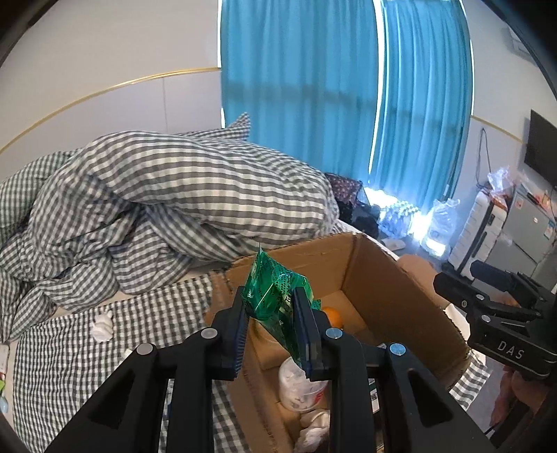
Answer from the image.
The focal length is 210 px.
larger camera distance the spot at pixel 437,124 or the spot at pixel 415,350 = the spot at pixel 437,124
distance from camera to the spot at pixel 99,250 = 1.2 ft
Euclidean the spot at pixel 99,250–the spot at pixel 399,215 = 5.8 ft
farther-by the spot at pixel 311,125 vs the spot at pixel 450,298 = 4.6 ft
